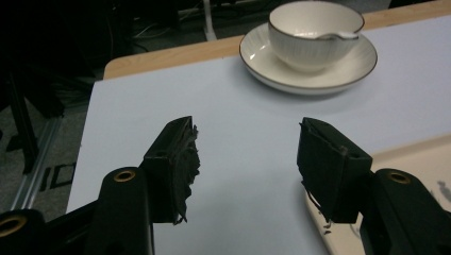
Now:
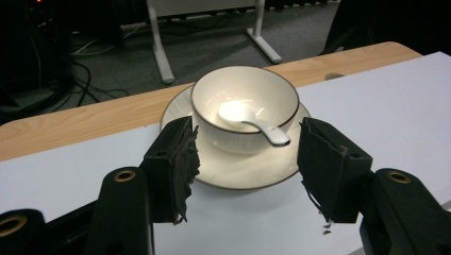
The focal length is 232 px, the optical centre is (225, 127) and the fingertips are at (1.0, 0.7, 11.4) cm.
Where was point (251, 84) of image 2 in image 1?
[318, 16]
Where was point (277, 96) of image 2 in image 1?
[342, 23]
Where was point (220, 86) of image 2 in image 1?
[290, 19]
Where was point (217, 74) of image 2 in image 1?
[288, 9]
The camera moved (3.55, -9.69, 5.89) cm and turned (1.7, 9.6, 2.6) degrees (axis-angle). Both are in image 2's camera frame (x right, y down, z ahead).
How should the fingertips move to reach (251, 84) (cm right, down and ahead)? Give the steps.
In image 1: (318, 16)
Lens distortion: small
Corrected for the turn = (318, 16) rotated by (-1.7, -9.6, -2.6) degrees = (270, 26)
Parallax in y = 26 - 84 = -58 px
Pixels from centre = 26 - 127 = -101 px
Depth = (focal length · move down - pixels from centre · move ahead) / parallax = (232 · (-9.69) - (-101) · 5.89) / (-58) = (-2248.08 - (-594.89)) / (-58) = -1653.19 / (-58) = 28.5 cm
Right of the camera = (x - centre x) · depth / focal length = (251 - 225) · 28.5 / 232 = 3.2 cm
Down from the camera = (y - centre y) · depth / focal length = (84 - 127) · 28.5 / 232 = -5.3 cm
From the fingertips = (right, down, depth) - fingertips = (3.2, -5.3, 28.5) - (1.0, 0.7, 11.4) = (2.2, -6.0, 17.1) cm
If I closed now, would that point be between the fingertips? no
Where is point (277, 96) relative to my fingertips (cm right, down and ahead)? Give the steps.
In image 1: (342, 23)
Lens distortion: small
Corrected for the turn = (342, 23) rotated by (-1.7, -9.6, -2.6) degrees = (291, 34)
Parallax in y = 34 - 96 = -62 px
Pixels from centre = 34 - 127 = -93 px
Depth = (focal length · move down - pixels from centre · move ahead) / parallax = (232 · (-9.69) - (-93) · 5.89) / (-62) = (-2248.08 - (-547.77)) / (-62) = -1700.31 / (-62) = 27.4 cm
Right of the camera = (x - centre x) · depth / focal length = (277 - 225) · 27.4 / 232 = 6.1 cm
Down from the camera = (y - centre y) · depth / focal length = (96 - 127) · 27.4 / 232 = -3.7 cm
From the fingertips = (right, down, depth) - fingertips = (6.1, -3.7, 27.4) - (1.0, 0.7, 11.4) = (5.1, -4.4, 16.0) cm
If I closed now, would that point be between the fingertips? no
